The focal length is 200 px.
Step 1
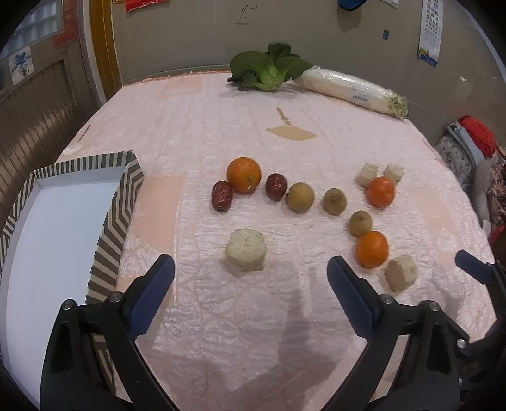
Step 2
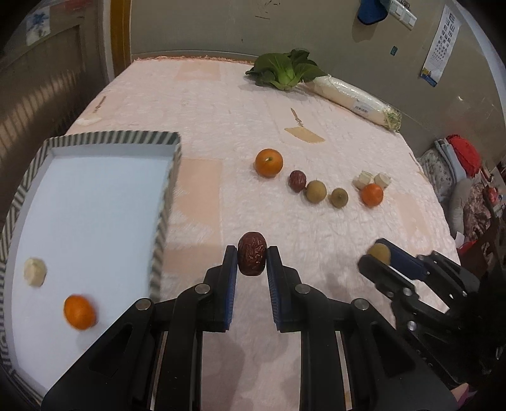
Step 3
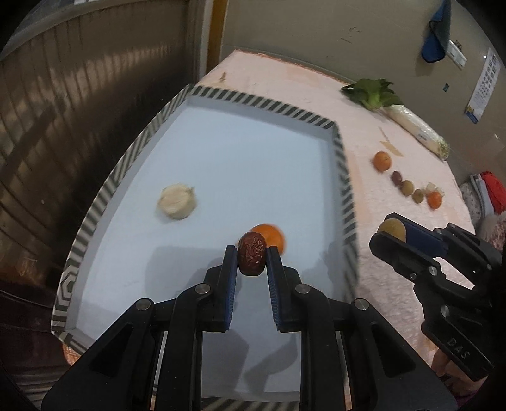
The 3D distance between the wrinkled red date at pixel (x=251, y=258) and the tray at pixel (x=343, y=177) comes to 5.8in.
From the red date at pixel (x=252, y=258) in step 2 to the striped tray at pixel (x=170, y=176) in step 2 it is 4.3in.
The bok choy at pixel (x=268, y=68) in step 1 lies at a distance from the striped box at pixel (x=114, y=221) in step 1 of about 15.1in.
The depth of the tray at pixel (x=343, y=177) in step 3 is 7.9in.
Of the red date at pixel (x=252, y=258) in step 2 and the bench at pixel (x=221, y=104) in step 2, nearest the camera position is the red date.
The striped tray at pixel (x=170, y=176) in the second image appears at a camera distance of 6.7in.
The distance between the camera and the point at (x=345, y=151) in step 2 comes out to 12.4in.
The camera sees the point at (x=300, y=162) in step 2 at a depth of 10.5in.
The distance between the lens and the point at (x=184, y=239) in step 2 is 6.9in.
